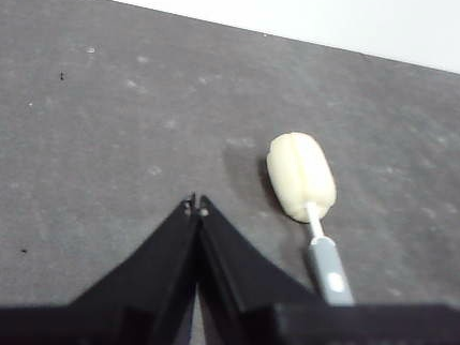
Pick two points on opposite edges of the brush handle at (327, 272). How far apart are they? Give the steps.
Actual size ≈ 2.0 cm
Opposite edges: (317, 276), (342, 268)
Size in pixels = √((342 - 317)² + (276 - 268)²) = 26 px
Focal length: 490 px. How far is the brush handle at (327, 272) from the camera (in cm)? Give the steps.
Depth = focal length × actual size / size in pixels = 490 × 2.0 / 26 = 37.7 cm
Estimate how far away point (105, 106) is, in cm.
50.1
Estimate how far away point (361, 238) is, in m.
0.434
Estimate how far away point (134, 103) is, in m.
0.521
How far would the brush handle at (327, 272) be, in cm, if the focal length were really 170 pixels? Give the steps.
Depth = focal length × actual size / size in pixels = 170 × 2.0 / 26 = 13.1 cm
